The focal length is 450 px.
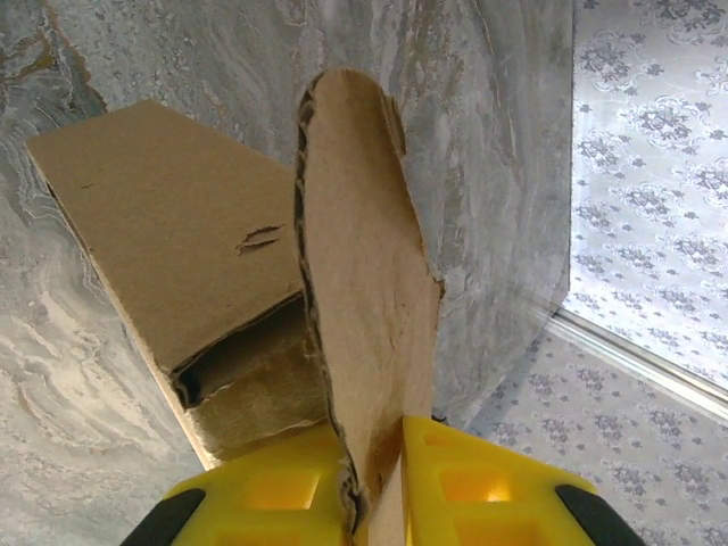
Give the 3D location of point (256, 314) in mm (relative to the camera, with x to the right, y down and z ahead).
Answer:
(-20, 7, 79)

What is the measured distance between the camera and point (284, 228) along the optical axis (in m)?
0.10

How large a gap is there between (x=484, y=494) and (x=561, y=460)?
798 mm

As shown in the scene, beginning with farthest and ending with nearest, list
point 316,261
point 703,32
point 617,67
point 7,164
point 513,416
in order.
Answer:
point 513,416 > point 617,67 > point 703,32 > point 7,164 > point 316,261

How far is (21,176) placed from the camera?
187 mm

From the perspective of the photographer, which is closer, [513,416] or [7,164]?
[7,164]

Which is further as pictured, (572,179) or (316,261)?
(572,179)

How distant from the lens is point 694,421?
72.1 centimetres

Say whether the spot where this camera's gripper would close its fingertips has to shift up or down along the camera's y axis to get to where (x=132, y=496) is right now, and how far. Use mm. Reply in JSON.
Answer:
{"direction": "down", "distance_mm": 119}

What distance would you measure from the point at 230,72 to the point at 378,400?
0.21 metres

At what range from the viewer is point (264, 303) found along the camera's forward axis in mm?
81

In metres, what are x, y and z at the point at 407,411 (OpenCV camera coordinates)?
(0.008, 0.029, 0.094)

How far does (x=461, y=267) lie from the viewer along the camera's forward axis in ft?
1.60

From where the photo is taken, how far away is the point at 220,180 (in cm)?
11.5

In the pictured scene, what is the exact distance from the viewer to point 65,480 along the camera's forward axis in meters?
0.27

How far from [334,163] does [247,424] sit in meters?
0.05

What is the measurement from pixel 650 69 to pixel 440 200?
9.38 inches

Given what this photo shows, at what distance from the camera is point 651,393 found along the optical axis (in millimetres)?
767

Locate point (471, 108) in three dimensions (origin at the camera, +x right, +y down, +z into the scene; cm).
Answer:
(8.7, -14.1, 38.0)

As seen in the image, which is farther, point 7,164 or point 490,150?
point 490,150

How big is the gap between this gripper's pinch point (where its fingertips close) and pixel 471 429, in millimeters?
801

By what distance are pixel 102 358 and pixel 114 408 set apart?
3.9cm

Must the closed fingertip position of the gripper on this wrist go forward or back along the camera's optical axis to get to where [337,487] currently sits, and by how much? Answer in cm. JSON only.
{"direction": "back", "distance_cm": 2.9}

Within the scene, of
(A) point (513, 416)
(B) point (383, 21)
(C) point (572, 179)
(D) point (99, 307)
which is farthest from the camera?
(A) point (513, 416)

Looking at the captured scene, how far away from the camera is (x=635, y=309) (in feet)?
2.35

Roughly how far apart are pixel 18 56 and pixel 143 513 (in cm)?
29.9

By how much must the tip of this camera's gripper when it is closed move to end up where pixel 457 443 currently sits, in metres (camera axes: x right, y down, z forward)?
(0.014, -0.006, -0.017)
